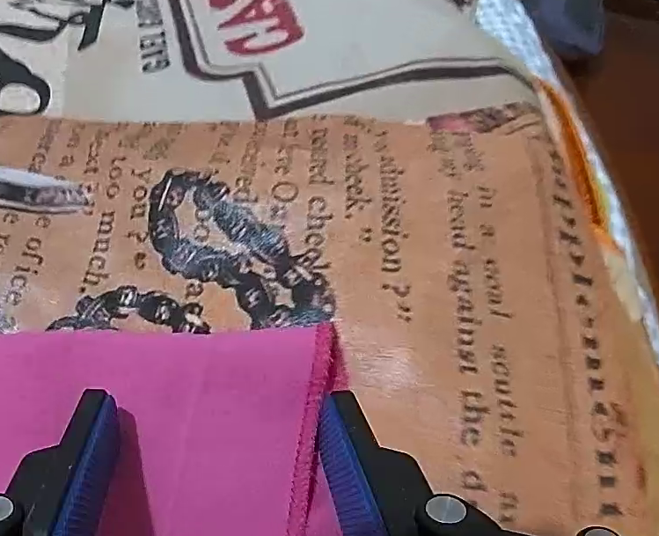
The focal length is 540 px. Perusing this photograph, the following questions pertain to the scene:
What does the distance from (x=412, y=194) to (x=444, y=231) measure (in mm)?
17

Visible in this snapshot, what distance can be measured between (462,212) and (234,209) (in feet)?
0.238

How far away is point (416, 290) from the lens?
0.152m

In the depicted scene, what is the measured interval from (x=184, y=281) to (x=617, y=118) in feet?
3.895

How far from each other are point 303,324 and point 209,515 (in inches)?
2.24

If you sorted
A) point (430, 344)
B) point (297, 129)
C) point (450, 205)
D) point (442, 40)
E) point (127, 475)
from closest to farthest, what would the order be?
point (127, 475) < point (430, 344) < point (450, 205) < point (297, 129) < point (442, 40)

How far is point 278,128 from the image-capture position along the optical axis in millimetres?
194

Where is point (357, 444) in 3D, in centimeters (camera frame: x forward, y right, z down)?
(9.8, 0.6, 3.2)

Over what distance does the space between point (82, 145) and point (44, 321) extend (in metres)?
0.070

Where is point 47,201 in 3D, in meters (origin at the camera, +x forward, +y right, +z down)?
(0.163, -0.093, -0.023)

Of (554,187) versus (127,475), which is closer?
(127,475)

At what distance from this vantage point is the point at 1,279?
0.476 ft

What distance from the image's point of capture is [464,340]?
0.146 meters

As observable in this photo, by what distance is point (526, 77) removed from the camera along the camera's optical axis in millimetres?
236

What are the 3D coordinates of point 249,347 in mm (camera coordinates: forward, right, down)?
(128, -19, 19)

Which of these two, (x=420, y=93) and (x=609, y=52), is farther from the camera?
(x=609, y=52)

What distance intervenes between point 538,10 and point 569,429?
114.8 cm

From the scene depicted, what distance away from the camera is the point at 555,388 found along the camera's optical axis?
0.145m

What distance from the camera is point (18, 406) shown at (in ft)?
0.363

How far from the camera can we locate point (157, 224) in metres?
0.161

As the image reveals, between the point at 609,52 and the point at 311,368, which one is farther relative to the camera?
the point at 609,52

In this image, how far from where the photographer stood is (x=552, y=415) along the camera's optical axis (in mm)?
140

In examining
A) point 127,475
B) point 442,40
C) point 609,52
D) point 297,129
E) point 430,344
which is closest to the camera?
point 127,475
